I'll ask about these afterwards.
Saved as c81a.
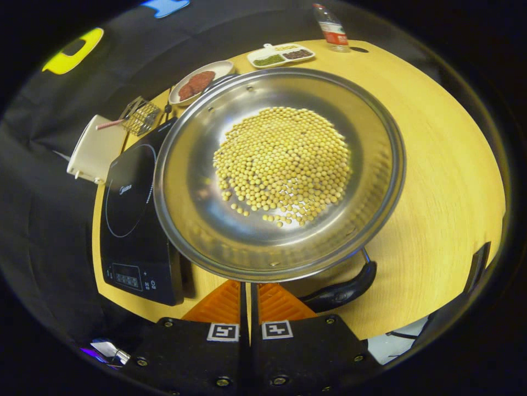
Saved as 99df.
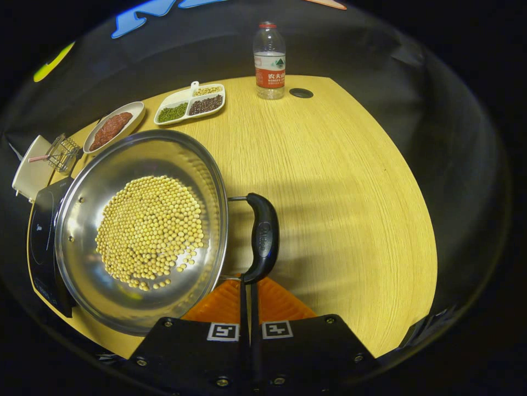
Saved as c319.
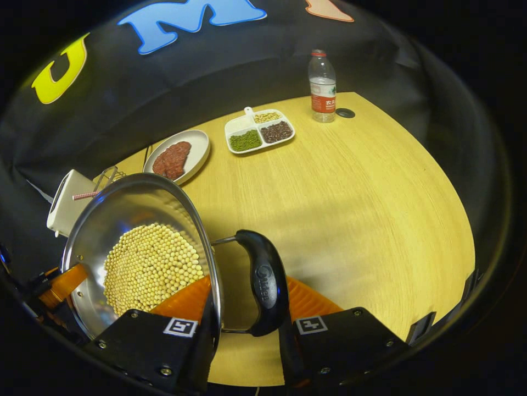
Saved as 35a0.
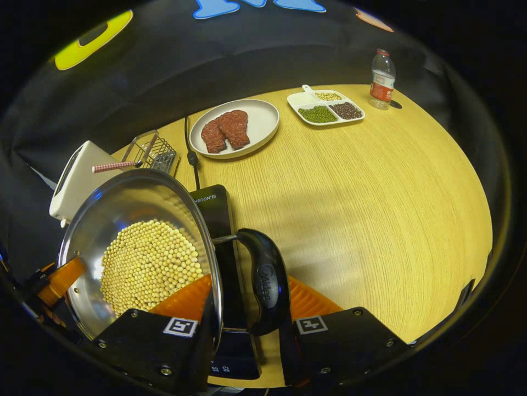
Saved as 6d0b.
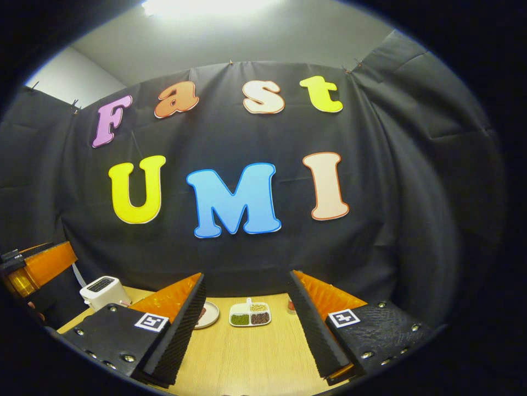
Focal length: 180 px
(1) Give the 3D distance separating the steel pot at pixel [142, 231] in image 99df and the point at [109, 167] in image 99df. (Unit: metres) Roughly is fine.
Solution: 0.13
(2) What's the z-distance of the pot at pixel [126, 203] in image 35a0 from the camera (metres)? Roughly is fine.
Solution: 0.18
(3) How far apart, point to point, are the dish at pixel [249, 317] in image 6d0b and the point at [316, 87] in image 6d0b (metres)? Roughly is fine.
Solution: 1.17
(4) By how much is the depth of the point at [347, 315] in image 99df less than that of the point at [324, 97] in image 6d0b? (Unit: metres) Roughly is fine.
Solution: 0.54
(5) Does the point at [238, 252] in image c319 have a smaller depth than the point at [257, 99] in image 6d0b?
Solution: Yes.
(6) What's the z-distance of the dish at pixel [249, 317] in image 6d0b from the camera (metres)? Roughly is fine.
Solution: 0.51
